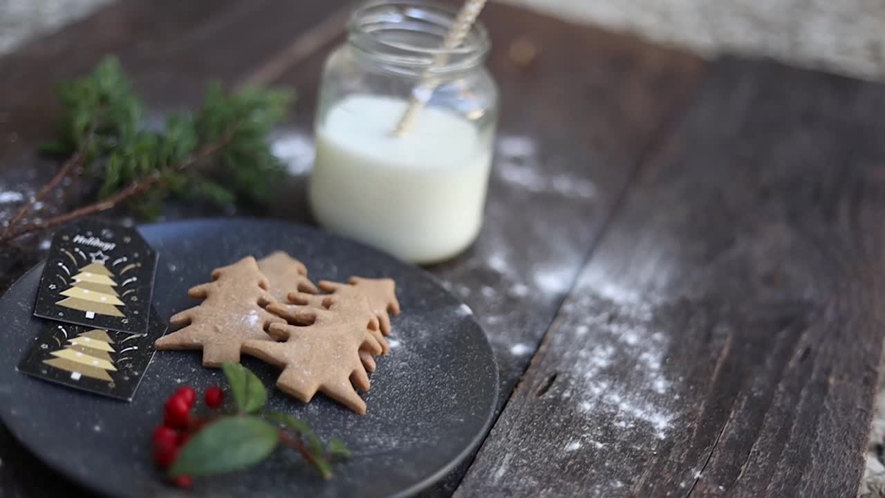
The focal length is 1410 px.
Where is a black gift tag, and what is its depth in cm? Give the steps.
Location: (93, 358)
Endpoints: (22, 360), (153, 355)
Apparent size = √((153 - 22)² + (360 - 355)²) = 131 px
Physical size ≈ 5.3 cm
Distance = focal length · physical size / apparent size = 1410 · 5.3 / 131 = 57.0 cm
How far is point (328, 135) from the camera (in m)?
0.699
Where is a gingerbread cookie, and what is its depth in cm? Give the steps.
Location: (321, 353)
Endpoints: (246, 341), (365, 366)
Apparent size = √((365 - 246)² + (366 - 341)²) = 122 px
Physical size ≈ 5.0 cm
Distance = focal length · physical size / apparent size = 1410 · 5.0 / 122 = 57.8 cm
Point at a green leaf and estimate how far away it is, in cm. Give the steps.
Location: (226, 447)
Endpoints: (169, 469), (277, 429)
Apparent size = √((277 - 169)² + (469 - 429)²) = 115 px
Physical size ≈ 4.1 cm
Distance = focal length · physical size / apparent size = 1410 · 4.1 / 115 = 50.3 cm
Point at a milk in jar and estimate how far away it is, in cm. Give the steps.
Location: (399, 178)
Endpoints: (316, 146), (482, 210)
Apparent size = √((482 - 316)² + (210 - 146)²) = 178 px
Physical size ≈ 8.8 cm
Distance = focal length · physical size / apparent size = 1410 · 8.8 / 178 = 69.7 cm
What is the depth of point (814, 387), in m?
0.653
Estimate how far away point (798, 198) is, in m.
0.827
